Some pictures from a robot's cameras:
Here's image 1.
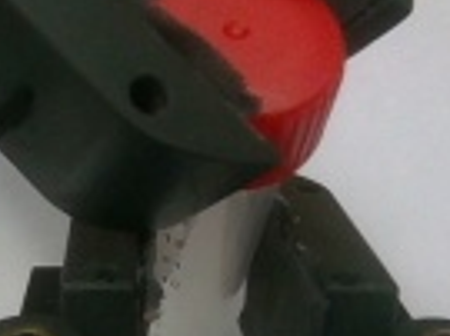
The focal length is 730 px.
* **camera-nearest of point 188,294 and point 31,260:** point 188,294
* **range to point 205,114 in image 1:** 9.2 centimeters
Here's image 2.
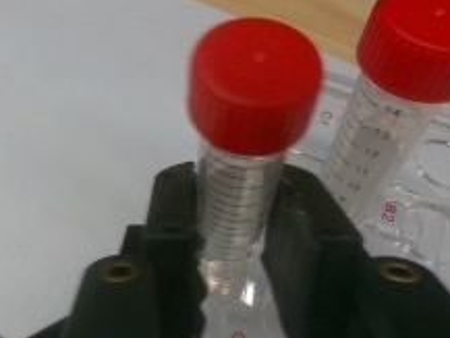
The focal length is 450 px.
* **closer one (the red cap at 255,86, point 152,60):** the red cap at 255,86
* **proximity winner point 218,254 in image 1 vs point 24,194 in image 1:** point 218,254 in image 1
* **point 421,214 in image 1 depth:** 24.8 centimeters
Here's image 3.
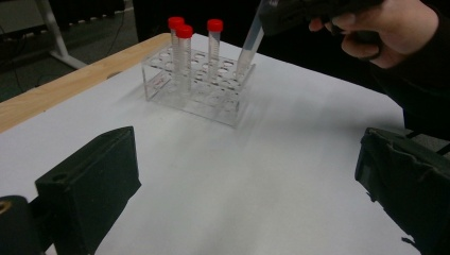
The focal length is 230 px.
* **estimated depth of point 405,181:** 6.8 centimeters
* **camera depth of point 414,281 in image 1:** 23.2 centimeters
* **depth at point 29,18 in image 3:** 136.5 centimeters
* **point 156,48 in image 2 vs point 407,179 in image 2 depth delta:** 4.0 centimeters
